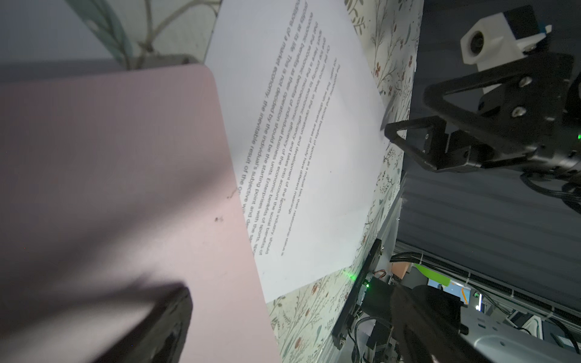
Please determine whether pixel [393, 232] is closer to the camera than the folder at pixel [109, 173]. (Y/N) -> N.
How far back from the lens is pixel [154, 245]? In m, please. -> 0.081 m.
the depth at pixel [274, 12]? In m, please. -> 0.100 m.
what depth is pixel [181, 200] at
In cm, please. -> 8.5 cm.
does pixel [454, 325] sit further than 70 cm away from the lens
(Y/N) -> N.
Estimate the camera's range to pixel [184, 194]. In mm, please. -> 85 mm.
